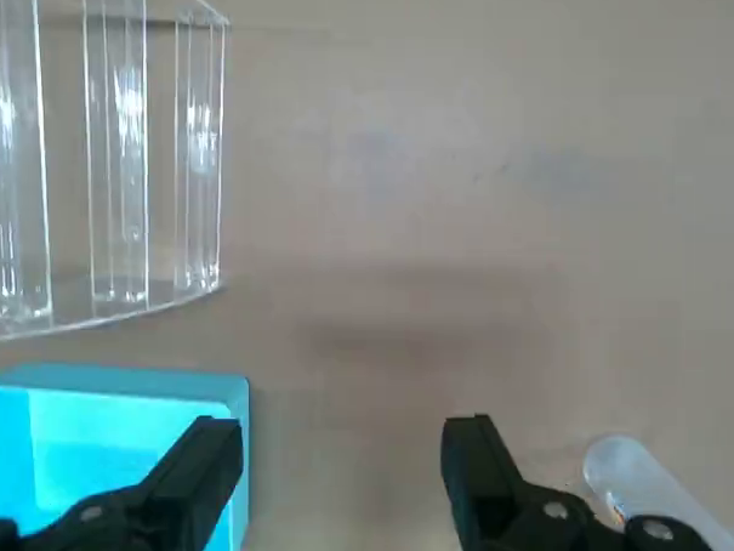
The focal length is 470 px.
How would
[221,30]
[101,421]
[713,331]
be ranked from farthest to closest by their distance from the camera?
[101,421]
[713,331]
[221,30]

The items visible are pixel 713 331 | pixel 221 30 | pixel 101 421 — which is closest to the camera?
pixel 221 30

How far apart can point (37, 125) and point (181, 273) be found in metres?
0.247

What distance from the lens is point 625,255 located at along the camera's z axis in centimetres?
57.3

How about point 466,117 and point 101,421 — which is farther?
point 101,421

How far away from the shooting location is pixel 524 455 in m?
0.628

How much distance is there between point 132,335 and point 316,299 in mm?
249

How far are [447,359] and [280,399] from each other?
227mm

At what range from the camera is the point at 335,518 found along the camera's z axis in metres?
0.658

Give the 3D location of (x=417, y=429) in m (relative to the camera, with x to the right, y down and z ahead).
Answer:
(0.068, 0.206, 0.627)

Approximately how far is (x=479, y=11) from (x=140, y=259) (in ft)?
1.665

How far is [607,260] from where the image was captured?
0.576 meters

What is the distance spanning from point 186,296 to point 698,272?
645mm

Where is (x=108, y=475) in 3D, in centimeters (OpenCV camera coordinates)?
(-36.4, 28.2, 66.1)

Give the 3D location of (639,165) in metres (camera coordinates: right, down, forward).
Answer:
(0.327, -0.132, 0.553)

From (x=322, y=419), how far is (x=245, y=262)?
232 millimetres

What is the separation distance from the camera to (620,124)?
54.6cm

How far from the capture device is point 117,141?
0.573 metres

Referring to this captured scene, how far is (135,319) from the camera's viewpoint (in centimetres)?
61.6

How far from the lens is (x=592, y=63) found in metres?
0.535

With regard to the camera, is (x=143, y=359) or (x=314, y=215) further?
(x=143, y=359)

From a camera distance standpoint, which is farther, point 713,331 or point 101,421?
point 101,421

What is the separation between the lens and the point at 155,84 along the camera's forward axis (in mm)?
560
